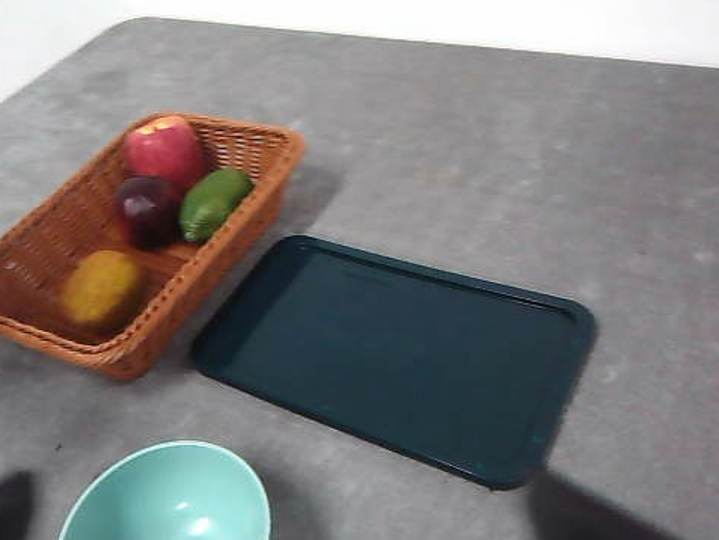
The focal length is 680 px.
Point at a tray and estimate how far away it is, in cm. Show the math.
Pixel: (446, 368)
Opposite edges: (241, 284), (563, 406)
Size in pixels = sqrt((563 - 241)**2 + (406 - 284)**2) = 344 px
Real size ~ 26.3 cm
Depth = focal length * real size / size in pixels = 680 * 26.3 / 344 = 52.0 cm
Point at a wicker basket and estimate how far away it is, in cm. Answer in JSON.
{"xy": [8, 293], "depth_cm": 57.6}
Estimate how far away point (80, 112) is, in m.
0.838
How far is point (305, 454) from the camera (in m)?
0.453
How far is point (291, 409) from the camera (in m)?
0.473
